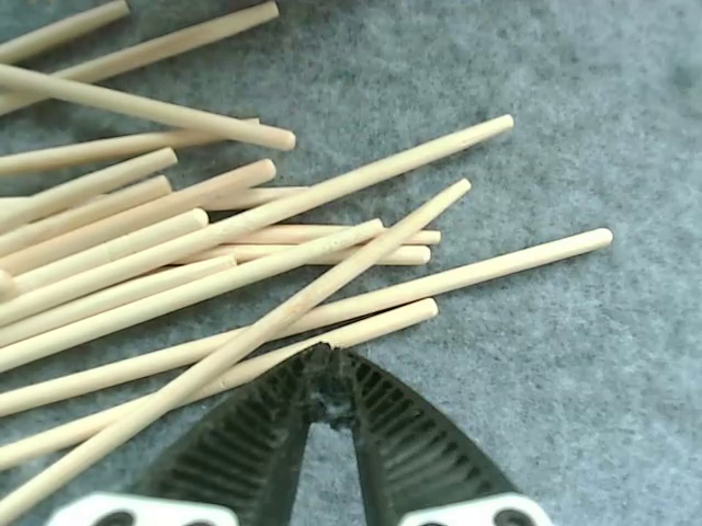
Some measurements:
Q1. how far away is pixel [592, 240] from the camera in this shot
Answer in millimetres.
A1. roughly 147mm

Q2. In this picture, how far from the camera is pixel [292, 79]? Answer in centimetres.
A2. roughly 15.0cm

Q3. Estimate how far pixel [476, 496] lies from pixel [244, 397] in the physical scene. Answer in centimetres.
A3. roughly 4.9cm

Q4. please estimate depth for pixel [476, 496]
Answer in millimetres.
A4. roughly 79mm

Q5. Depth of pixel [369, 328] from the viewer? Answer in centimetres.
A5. roughly 13.8cm

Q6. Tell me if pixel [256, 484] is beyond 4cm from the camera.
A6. yep

